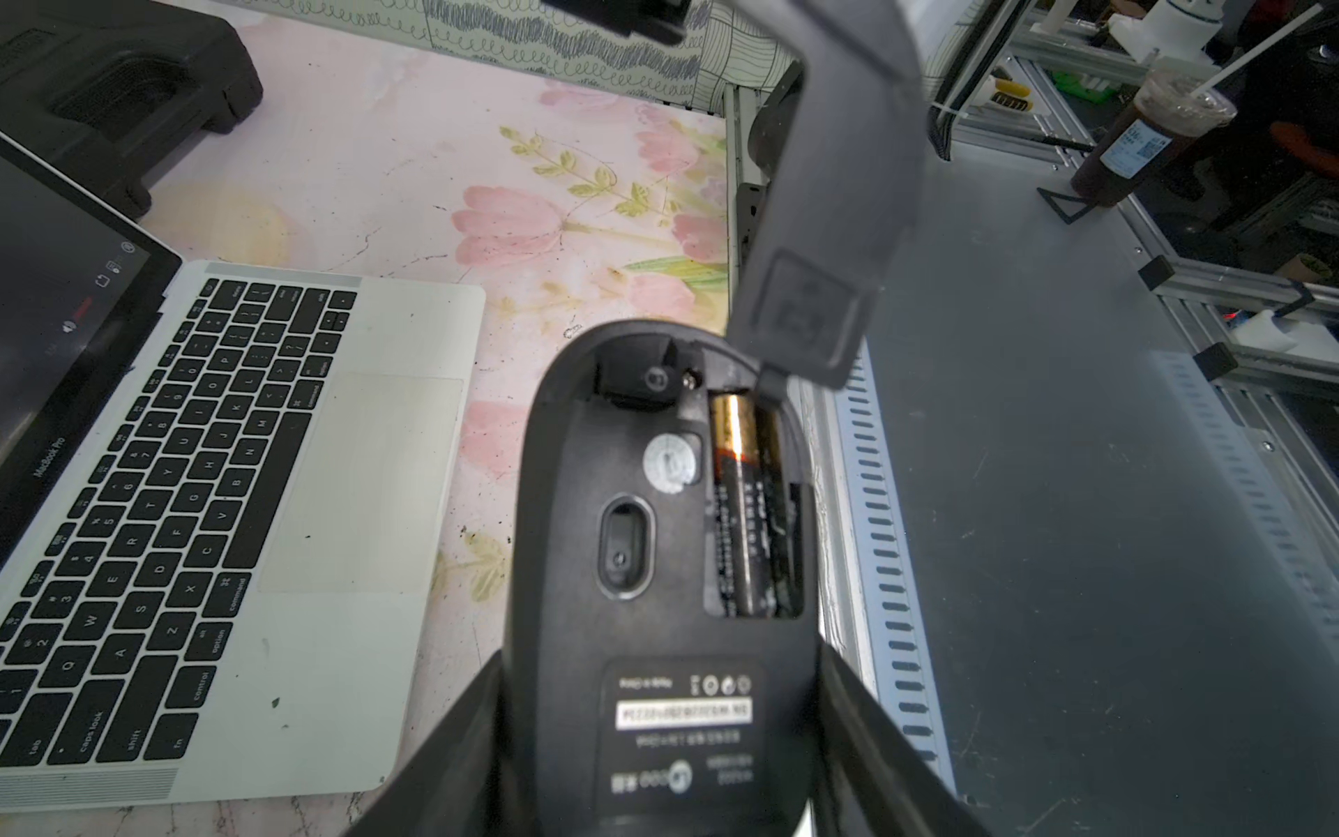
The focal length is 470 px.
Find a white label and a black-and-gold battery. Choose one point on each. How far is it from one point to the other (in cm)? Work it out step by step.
White label: pixel (683, 713), depth ≈ 7.4 cm
Black-and-gold battery: pixel (745, 506), depth ≈ 8.9 cm
Gap in the image plane ≈ 3.0 cm
Depth gap = 8.9 - 7.4 = 1.5 cm
Total distance = √(gap in the image plane² + depth gap²) = √(3.0² + 1.5²) = 3.4 cm
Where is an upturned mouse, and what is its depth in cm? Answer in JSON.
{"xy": [579, 463], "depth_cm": 8.1}
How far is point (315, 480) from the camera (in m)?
0.288
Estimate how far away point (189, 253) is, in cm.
36.2
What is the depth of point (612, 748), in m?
0.069
